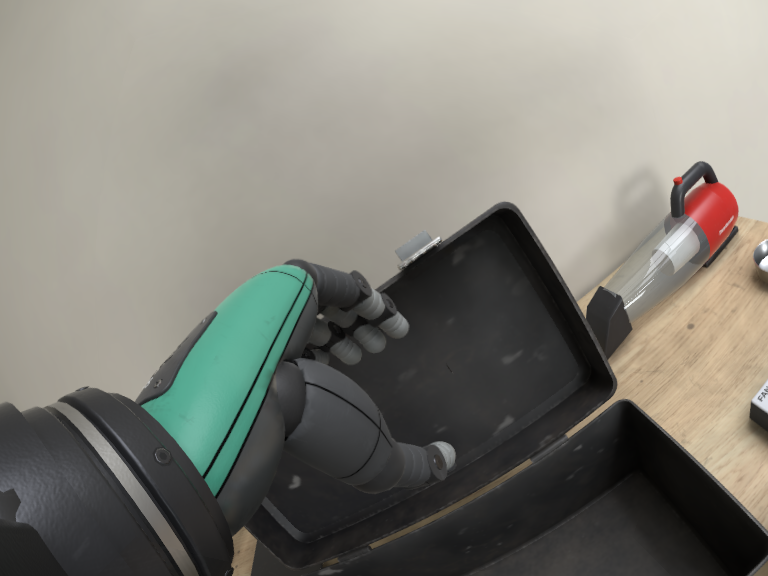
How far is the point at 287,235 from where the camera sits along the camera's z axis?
552mm

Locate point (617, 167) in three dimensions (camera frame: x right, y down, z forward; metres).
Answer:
(0.436, -0.225, 0.566)

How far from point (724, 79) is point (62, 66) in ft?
4.749

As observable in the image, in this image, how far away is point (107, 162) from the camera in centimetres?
48.0

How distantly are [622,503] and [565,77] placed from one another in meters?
0.639

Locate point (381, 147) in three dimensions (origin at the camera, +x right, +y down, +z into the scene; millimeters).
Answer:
(-4, -212, 527)

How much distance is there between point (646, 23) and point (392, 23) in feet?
1.792

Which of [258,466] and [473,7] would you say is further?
[473,7]

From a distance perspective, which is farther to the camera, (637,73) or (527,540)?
(637,73)

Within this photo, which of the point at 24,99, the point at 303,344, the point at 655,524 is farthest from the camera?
the point at 24,99

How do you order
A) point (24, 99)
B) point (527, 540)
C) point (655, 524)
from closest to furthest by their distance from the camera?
point (655, 524), point (527, 540), point (24, 99)

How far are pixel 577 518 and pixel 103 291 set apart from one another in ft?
2.638

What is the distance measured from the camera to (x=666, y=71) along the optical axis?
51.3cm

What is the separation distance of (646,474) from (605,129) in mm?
565

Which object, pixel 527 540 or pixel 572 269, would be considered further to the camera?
pixel 572 269

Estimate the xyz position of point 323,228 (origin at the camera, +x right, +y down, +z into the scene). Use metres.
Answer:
(-0.093, -0.091, 0.554)

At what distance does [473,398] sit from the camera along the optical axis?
344 millimetres

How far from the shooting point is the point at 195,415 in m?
0.070

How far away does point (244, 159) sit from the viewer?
0.511 m

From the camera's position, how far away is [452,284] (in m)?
0.337

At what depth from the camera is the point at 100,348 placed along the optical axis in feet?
1.875

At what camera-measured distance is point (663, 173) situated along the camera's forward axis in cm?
57.6

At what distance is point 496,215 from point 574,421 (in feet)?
0.671
